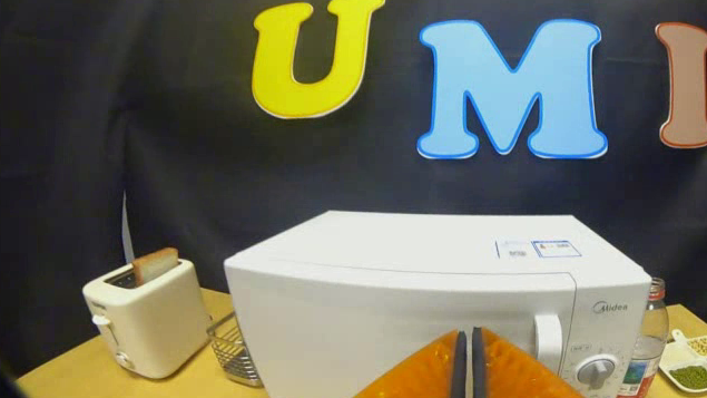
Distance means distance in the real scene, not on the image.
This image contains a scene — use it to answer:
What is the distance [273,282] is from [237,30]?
2.324 feet

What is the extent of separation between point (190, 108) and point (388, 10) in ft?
1.686

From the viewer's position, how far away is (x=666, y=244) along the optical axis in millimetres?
492

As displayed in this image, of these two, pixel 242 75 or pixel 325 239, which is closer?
pixel 325 239

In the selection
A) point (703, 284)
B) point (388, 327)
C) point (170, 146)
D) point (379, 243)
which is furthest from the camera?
point (170, 146)

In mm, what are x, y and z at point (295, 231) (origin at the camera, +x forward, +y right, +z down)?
(474, -78, 47)

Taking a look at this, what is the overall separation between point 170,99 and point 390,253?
0.769m

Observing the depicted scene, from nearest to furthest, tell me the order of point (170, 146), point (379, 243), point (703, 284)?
1. point (379, 243)
2. point (703, 284)
3. point (170, 146)

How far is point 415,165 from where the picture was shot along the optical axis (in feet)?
2.066

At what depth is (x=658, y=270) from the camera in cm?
50.2

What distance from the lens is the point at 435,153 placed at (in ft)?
2.010

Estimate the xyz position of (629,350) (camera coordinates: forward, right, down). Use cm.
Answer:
(23.5, 23.6, 16.8)

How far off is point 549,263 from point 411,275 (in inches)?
4.95

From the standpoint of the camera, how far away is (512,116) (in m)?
0.556

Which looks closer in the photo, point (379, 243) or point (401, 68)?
point (379, 243)

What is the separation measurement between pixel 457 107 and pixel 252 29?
520 millimetres

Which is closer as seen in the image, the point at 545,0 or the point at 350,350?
the point at 350,350

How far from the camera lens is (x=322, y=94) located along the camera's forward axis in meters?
0.679

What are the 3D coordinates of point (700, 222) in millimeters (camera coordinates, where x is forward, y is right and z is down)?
(456, 642, 61)

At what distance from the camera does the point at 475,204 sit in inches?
23.57

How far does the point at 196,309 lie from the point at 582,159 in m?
0.728

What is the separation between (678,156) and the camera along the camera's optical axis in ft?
1.519

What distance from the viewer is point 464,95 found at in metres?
0.583
